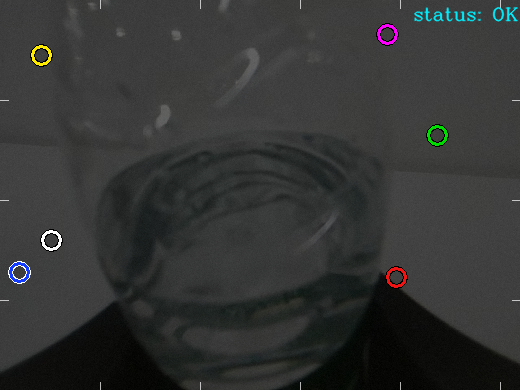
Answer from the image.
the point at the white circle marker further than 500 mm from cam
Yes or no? no
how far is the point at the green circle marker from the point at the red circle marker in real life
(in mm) 183 mm
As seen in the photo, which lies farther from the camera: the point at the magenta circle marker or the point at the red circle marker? the point at the magenta circle marker
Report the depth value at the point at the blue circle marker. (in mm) 344 mm
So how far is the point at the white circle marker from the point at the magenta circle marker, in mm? 368 mm
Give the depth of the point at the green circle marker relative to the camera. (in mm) 416 mm
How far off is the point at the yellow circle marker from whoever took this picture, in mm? 477 mm
